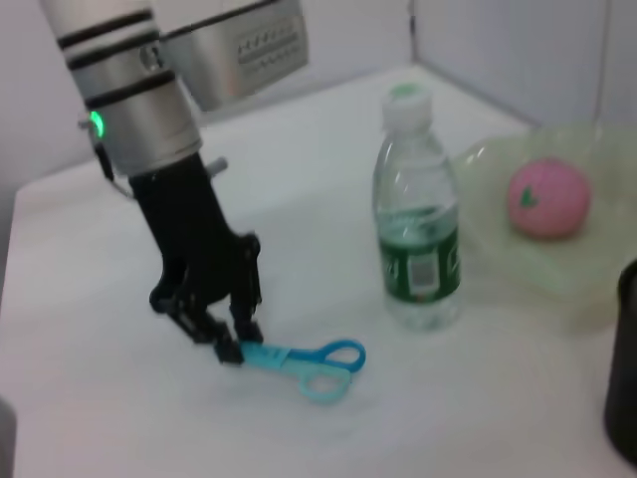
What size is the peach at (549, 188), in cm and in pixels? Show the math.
True span ≈ 6.9 cm
Edges: (549, 157), (549, 238)
Span in the image = 238 - 157 = 81 px
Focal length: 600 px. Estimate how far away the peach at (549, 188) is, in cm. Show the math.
Depth = focal length * true span / span in the image = 600 * 6.9 / 81 = 51.1 cm
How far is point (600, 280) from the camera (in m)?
0.473
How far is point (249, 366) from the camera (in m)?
0.470
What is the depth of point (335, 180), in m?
0.689
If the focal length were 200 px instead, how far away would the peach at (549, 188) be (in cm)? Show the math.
Depth = focal length * true span / span in the image = 200 * 6.9 / 81 = 17.0 cm
